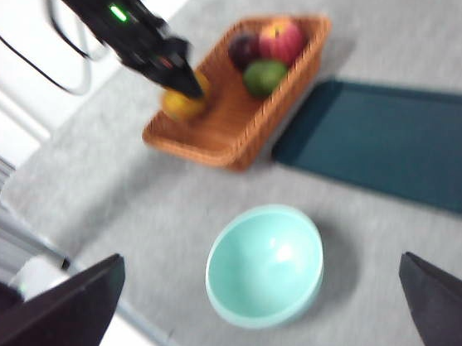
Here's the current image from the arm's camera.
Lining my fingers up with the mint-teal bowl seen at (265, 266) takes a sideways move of 0.3 cm to the right.
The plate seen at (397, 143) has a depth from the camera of 44.3 cm.
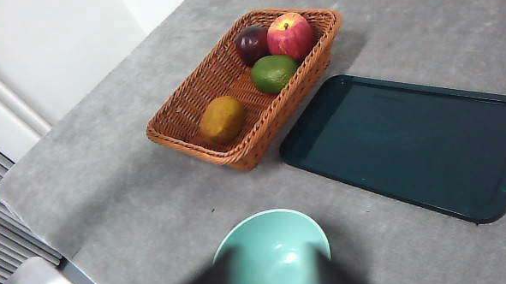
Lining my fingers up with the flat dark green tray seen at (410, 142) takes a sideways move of 16.0 cm to the right.
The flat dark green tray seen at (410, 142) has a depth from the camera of 44.7 cm.
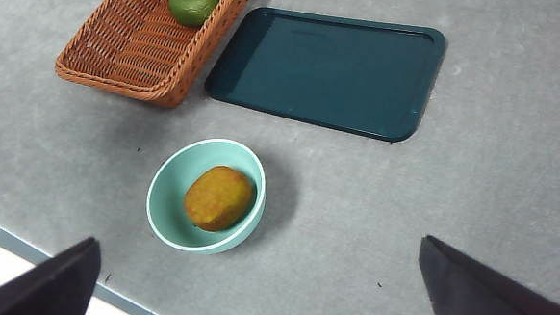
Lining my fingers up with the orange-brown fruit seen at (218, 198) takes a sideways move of 4.0 cm to the left.
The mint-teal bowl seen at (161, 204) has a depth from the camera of 43.4 cm.
